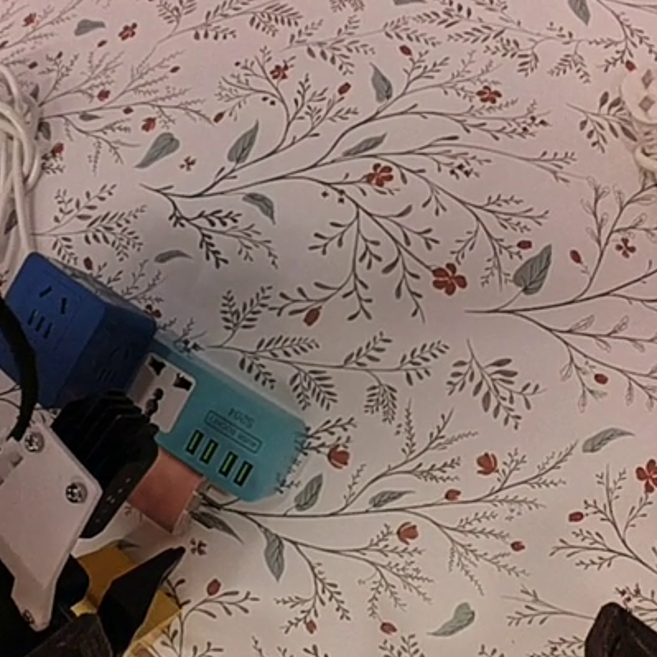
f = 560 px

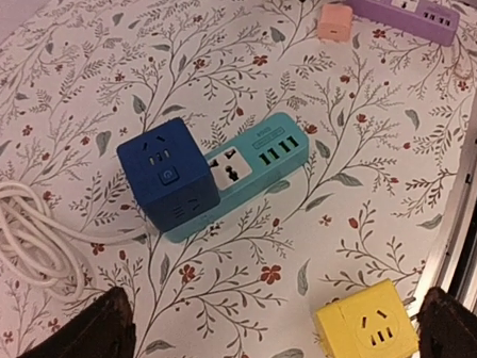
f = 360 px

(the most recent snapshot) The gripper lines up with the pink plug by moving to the right.
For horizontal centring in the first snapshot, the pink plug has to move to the right.
